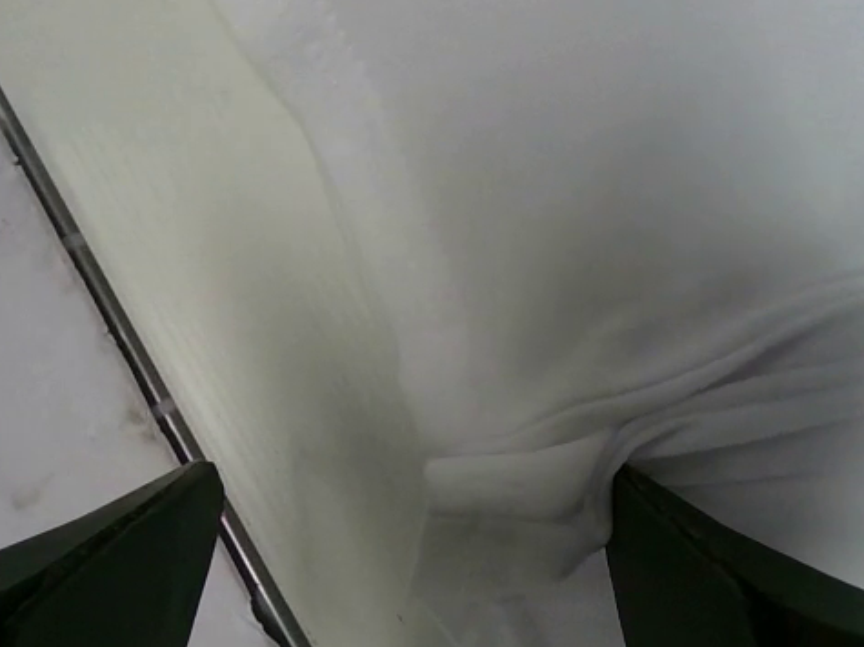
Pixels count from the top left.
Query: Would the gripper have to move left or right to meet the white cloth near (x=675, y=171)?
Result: From what I can see, right.
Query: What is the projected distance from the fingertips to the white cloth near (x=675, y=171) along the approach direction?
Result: About 3.0 cm.
